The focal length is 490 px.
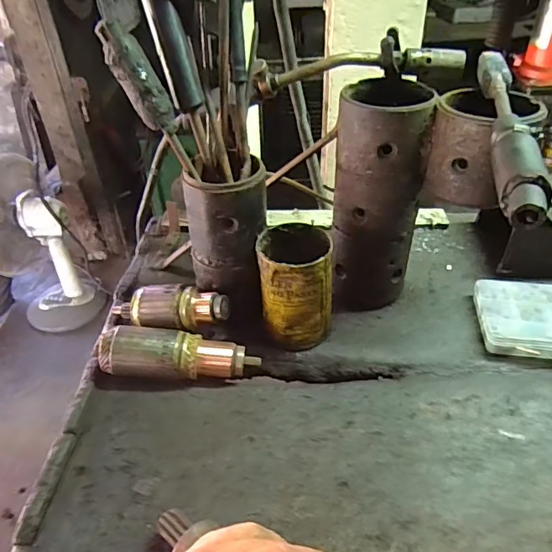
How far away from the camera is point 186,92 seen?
44.1 cm

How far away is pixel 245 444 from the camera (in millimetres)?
445

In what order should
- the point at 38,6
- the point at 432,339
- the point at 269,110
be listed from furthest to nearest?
the point at 38,6
the point at 269,110
the point at 432,339

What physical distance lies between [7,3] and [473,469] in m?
1.870

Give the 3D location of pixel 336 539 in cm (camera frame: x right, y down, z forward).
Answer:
(4.7, 20.6, 37.8)

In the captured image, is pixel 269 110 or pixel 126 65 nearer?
pixel 126 65

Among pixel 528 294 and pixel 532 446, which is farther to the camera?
pixel 528 294

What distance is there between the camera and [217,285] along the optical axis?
515mm

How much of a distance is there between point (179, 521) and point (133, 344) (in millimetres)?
172

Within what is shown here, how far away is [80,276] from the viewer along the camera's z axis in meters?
1.874

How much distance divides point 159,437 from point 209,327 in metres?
0.131

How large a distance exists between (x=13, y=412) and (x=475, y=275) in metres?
1.441

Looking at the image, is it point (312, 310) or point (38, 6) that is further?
point (38, 6)

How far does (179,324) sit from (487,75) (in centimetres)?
36.8

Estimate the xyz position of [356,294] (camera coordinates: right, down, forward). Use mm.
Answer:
(90, 20, 549)

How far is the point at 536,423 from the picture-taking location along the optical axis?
0.445m

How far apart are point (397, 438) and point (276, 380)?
143 mm

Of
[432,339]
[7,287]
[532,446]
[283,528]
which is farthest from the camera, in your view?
[7,287]

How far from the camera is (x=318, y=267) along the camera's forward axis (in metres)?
0.459

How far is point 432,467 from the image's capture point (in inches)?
16.70

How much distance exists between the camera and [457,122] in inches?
16.20

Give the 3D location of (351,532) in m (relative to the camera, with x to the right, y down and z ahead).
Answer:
(0.060, 0.203, 0.384)

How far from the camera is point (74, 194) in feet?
6.591
